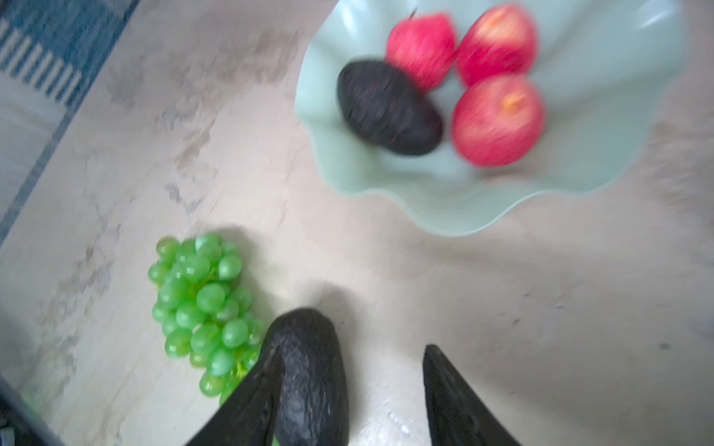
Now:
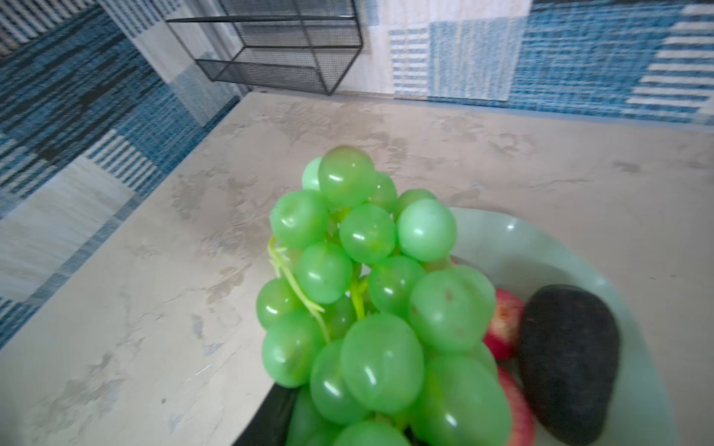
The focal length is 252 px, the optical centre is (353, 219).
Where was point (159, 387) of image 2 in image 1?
[150, 253]
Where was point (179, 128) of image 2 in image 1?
[90, 18]
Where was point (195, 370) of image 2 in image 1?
[182, 228]
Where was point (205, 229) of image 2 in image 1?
[154, 108]
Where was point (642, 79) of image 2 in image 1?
out of view
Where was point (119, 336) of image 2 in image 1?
[96, 230]
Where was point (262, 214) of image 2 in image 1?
[214, 71]
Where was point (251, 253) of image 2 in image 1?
[211, 111]
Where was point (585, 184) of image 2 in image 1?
out of view
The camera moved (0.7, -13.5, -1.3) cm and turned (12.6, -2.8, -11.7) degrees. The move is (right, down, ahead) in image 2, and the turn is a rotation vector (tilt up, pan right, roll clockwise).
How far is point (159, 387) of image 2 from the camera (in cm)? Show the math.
Same point in image 1: (150, 253)
Lens distortion: small, but non-square pixels can throw off triangulation
Depth by eye ≈ 29.9 cm
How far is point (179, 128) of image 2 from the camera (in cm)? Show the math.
Same point in image 1: (90, 18)
Lens distortion: small, but non-square pixels can throw off triangulation
Depth by eye ≈ 60.1 cm
